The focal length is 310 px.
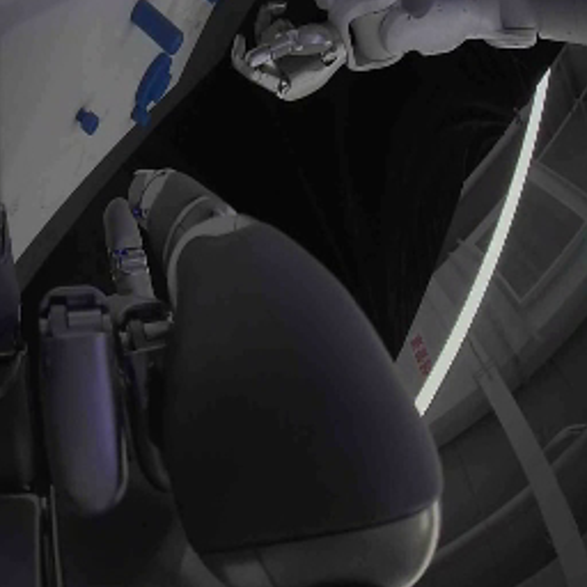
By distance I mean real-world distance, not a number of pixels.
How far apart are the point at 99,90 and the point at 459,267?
5.337 m

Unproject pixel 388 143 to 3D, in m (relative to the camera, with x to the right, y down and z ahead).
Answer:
(0.363, -0.423, 1.071)

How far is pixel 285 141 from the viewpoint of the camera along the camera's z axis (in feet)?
2.904

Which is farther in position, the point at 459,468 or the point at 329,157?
the point at 459,468

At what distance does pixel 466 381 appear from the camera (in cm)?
315.1

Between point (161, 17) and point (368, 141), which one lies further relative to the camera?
point (368, 141)

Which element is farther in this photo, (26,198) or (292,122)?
(292,122)

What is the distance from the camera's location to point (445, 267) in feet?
15.634

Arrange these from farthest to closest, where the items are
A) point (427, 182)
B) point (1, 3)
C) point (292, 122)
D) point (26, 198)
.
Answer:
point (427, 182) > point (292, 122) > point (26, 198) > point (1, 3)

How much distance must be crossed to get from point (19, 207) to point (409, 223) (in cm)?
132.5

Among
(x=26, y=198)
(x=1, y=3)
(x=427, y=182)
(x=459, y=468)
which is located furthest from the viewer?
(x=459, y=468)

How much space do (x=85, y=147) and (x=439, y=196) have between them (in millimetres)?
1422

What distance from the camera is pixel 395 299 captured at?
1398mm

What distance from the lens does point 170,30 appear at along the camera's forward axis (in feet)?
0.508

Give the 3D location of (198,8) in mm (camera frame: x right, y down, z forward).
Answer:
(-95, -267, 285)

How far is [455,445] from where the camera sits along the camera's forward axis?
11.719 ft

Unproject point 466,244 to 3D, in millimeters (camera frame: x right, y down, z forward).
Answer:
(2923, -591, 4872)

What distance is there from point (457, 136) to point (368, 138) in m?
0.581

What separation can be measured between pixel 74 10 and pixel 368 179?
1.072 metres

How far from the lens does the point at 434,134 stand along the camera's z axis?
118.6cm

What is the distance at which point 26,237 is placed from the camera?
19.0 centimetres

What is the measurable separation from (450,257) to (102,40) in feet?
17.632

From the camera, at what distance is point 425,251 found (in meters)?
1.405
